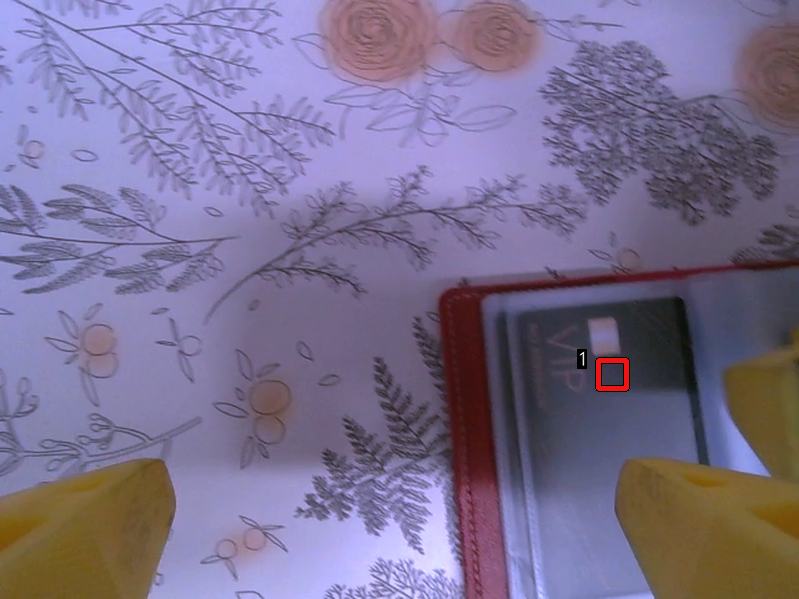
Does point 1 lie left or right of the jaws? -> right
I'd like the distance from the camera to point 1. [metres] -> 0.147
